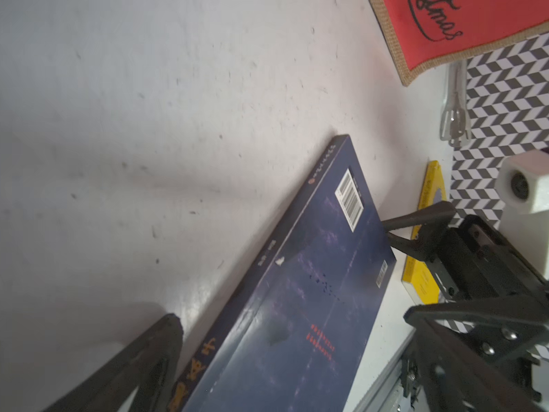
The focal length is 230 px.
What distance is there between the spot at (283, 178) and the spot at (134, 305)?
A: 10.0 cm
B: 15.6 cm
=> A
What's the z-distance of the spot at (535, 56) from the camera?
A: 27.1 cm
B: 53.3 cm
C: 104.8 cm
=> B
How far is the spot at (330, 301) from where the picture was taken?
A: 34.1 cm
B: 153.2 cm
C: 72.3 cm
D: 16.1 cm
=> D
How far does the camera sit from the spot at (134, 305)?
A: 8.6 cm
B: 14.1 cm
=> A
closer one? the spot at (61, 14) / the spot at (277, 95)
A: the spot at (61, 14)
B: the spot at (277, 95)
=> A
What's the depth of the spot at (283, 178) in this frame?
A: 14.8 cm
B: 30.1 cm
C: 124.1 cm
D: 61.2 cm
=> A
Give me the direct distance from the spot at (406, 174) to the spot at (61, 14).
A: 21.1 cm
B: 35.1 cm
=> B
